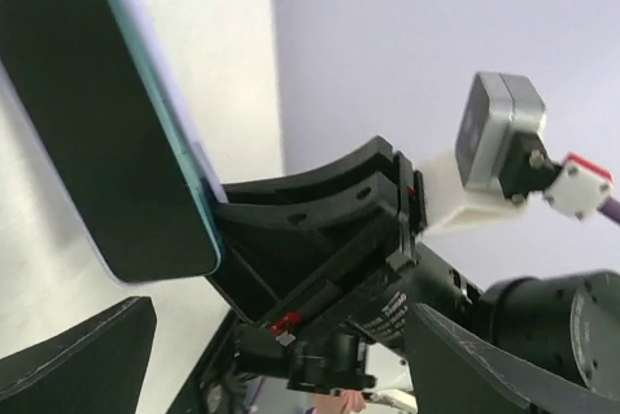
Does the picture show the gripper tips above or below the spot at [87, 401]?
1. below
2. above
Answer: 2
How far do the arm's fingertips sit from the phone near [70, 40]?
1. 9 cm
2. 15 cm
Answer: 2
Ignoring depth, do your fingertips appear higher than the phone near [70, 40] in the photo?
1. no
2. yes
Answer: 1
